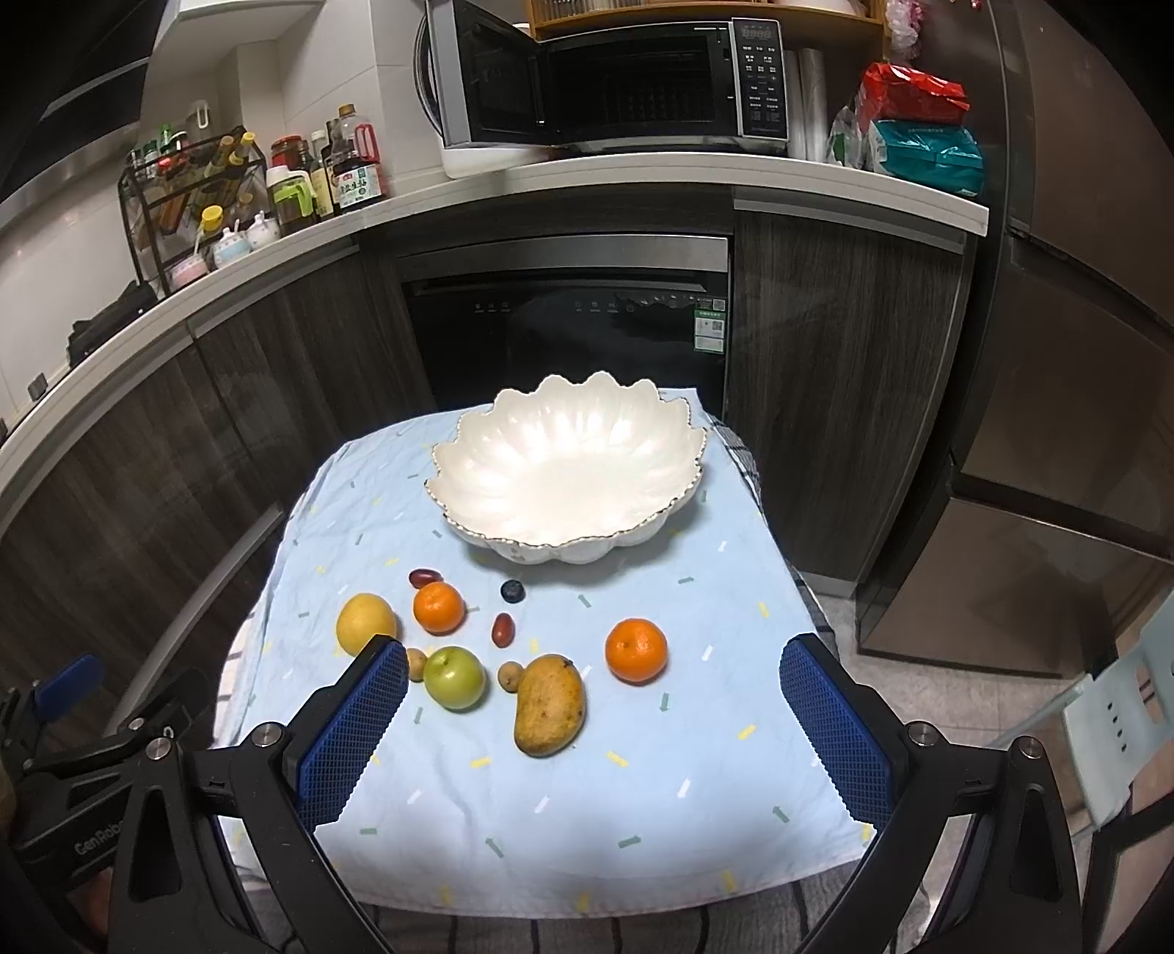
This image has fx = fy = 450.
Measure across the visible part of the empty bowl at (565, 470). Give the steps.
True size: about 28.1 cm
Opposite edges: (431, 482), (704, 434)
Apparent size = sqrt((704 - 431)^2 + (482 - 434)^2) = 277 px
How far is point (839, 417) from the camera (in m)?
0.602
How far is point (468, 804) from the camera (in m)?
0.257
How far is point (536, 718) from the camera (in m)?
0.282
